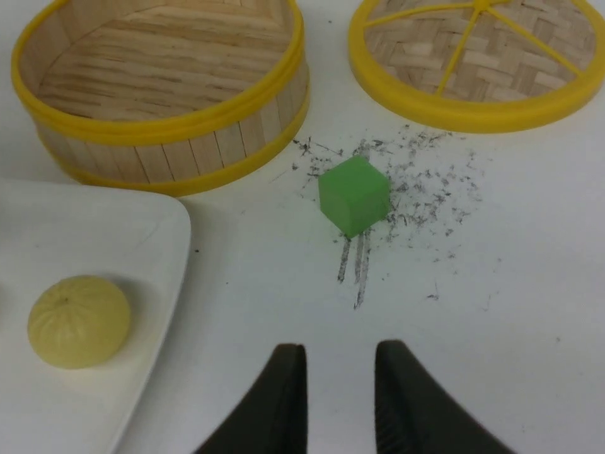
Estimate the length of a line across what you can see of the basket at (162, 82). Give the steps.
Actual span ≈ 20.5 cm
Opposite edges: (19, 98), (308, 98)
Span in the image = 308 - 19 = 289 px
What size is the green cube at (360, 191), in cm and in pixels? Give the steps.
Actual span ≈ 4.9 cm
Opposite edges: (325, 214), (385, 176)
Span in the image = sqrt((385 - 325)^2 + (214 - 176)^2) = 71 px
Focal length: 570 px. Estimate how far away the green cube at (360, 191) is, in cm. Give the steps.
Distance from the camera = focal length * actual span / span in the image = 570 * 4.9 / 71 = 39.3 cm
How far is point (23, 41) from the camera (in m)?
0.438
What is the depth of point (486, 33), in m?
0.462
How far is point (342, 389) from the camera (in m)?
0.316
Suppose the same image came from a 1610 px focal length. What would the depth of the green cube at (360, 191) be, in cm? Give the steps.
Distance from the camera = focal length * actual span / span in the image = 1610 * 4.9 / 71 = 111.1 cm
